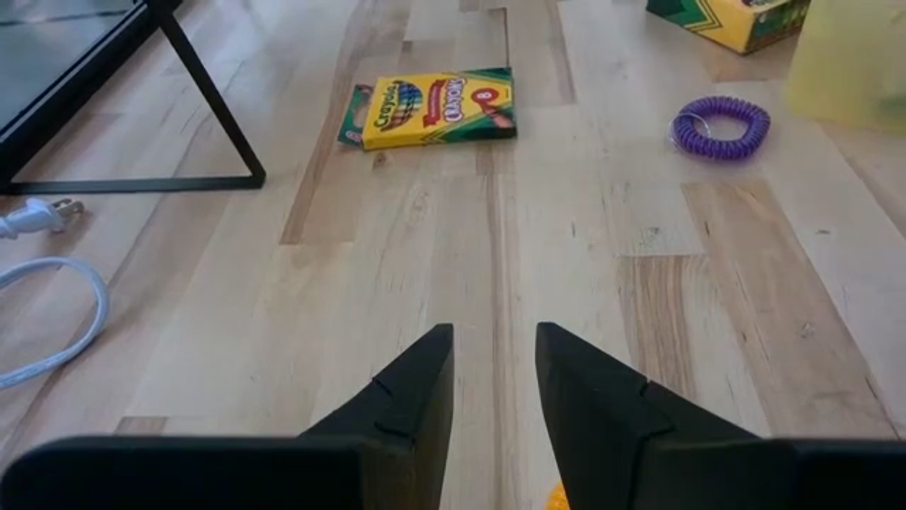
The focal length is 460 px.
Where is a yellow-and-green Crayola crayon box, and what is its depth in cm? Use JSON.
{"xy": [442, 106], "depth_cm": 29.9}
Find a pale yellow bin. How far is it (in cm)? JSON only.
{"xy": [847, 72], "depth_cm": 23.2}
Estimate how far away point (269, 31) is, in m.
0.432
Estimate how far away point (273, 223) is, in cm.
26.6
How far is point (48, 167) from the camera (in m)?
0.332
